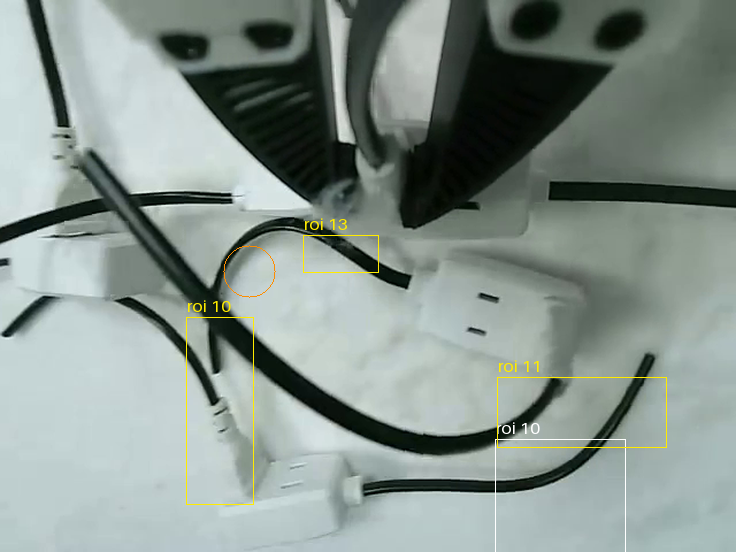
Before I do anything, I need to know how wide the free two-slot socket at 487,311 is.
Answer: About 3 centimeters across.
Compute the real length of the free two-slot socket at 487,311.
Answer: I'd say 5 centimeters.
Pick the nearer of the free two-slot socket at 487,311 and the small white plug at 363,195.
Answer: The small white plug, I think.
